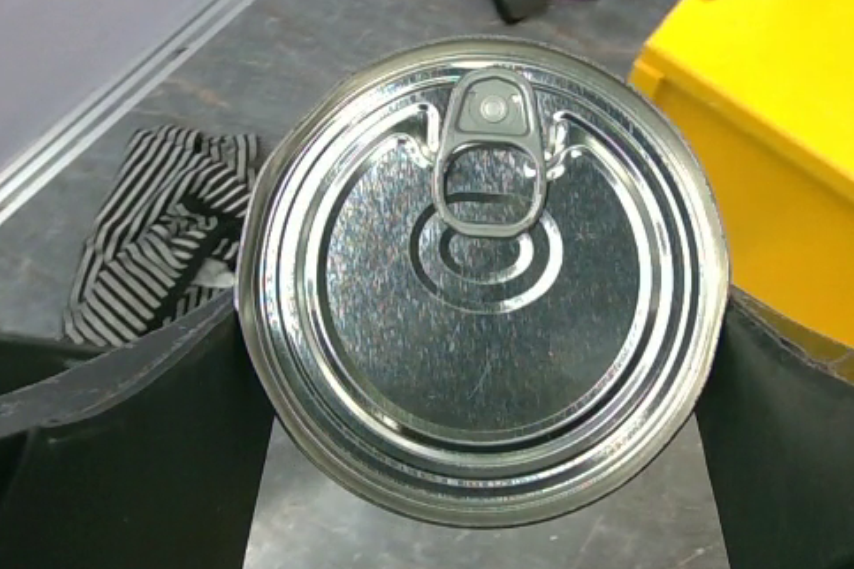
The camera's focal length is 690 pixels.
(1) how far away is the silver-topped can seen at x=483, y=267 from the camera in this shot
A. 17 cm
B. 6 cm
C. 12 cm
D. 8 cm
Solution: C. 12 cm
(2) With the gripper opened to 4 cm, will the silver-topped can seen at x=483, y=267 fit between the fingers?
A. Yes
B. No
Solution: B. No
